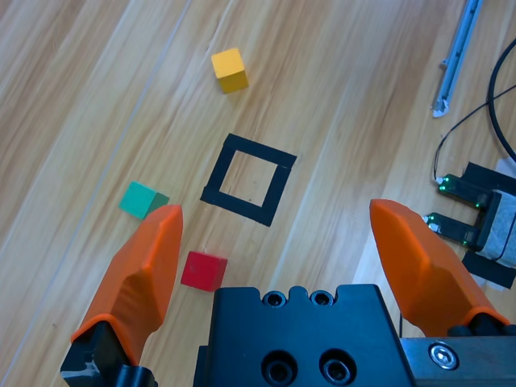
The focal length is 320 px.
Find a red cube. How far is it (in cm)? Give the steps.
Position in the image: (203, 273)
Edges: (185, 266), (222, 276)
Size in pixels = sqrt((222 - 185)**2 + (276 - 266)**2) = 38 px
True size ~ 4.7 cm
Depth = focal length * true size / size in pixels = 320 * 4.7 / 38 = 39.6 cm
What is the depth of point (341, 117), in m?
0.43
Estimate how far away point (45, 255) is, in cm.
45.0
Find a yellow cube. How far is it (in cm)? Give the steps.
Position in the image: (228, 64)
Edges: (224, 51), (236, 90)
Size in pixels = sqrt((236 - 224)**2 + (90 - 51)**2) = 41 px
True size ~ 5.4 cm
Depth = focal length * true size / size in pixels = 320 * 5.4 / 41 = 42.1 cm
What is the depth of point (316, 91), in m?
0.44
